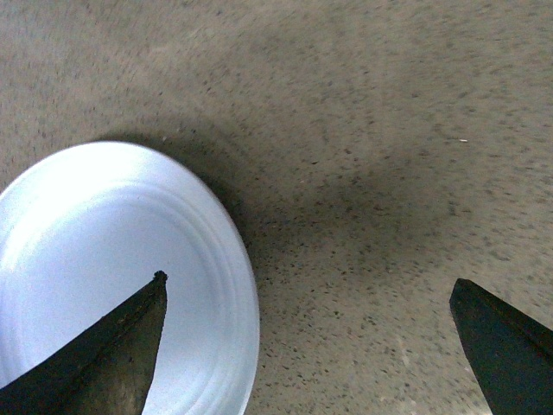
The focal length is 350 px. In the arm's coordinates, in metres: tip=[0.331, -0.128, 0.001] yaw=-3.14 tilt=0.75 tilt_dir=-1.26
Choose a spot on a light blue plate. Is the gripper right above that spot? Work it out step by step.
Light blue plate: pixel (104, 259)
Going straight down, the gripper lands at: (336, 283)
Gap right in the image ≈ -0.149 m
Gap up in the image ≈ 0.012 m
Image right, in the arm's axes = (cos(yaw), sin(yaw)) = (cos(-3.14), sin(-3.14)) = (-1.000, -0.002)
Image up, in the arm's axes = (-sin(yaw), cos(yaw)) = (0.002, -1.000)
Move = gap right × image right + gap up × image up = -0.149 × (-1.000, -0.002) + 0.012 × (0.002, -1.000) = (0.149, -0.012) m
New position = tip + move = (0.331, -0.128) + (0.149, -0.012) = (0.480, -0.140) m
Length of the move = √(0.149² + (-0.012)²) = 0.149 m
Lined up (within 0.02 m)? 0.149 ≥ 0.02, so no
